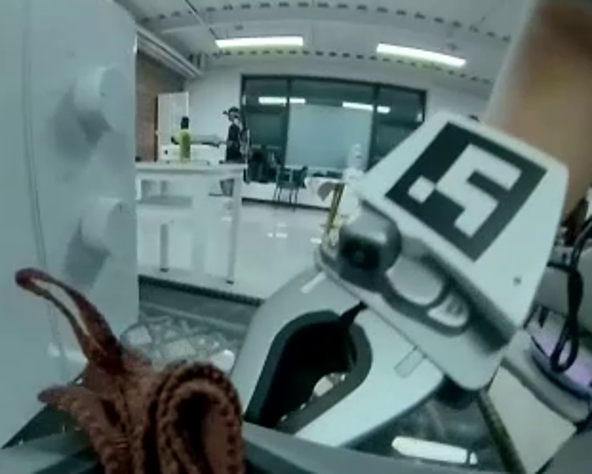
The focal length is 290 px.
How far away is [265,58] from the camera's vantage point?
554.4cm

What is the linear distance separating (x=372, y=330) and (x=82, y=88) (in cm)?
19.1

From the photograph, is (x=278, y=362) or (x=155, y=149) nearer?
(x=278, y=362)

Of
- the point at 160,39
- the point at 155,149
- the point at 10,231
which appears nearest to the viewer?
the point at 10,231

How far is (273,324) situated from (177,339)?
0.431ft

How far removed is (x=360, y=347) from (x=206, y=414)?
0.310 feet

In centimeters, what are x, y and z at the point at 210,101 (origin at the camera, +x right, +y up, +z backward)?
(-152.9, 276.5, -549.3)

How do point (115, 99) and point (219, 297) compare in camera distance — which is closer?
point (115, 99)

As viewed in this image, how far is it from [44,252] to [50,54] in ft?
0.334

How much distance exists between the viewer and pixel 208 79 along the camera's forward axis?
212.25 inches

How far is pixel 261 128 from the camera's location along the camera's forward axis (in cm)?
596.4

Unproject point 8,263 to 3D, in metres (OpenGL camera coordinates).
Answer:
(-0.121, -0.008, -0.082)

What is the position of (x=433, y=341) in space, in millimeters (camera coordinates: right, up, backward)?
(66, -45, -135)

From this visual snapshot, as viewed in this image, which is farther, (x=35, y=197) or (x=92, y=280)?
(x=92, y=280)

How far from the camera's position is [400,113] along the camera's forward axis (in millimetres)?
6012

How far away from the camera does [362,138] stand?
238.35 inches

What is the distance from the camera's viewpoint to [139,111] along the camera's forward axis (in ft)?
13.272

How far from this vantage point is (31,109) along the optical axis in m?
0.089

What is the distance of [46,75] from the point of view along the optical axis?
9.4cm

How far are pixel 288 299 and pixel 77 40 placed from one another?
0.188 m

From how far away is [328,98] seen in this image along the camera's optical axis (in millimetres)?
5936

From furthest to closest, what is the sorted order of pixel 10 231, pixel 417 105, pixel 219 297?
pixel 417 105, pixel 219 297, pixel 10 231

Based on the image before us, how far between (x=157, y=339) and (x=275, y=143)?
6.144 m
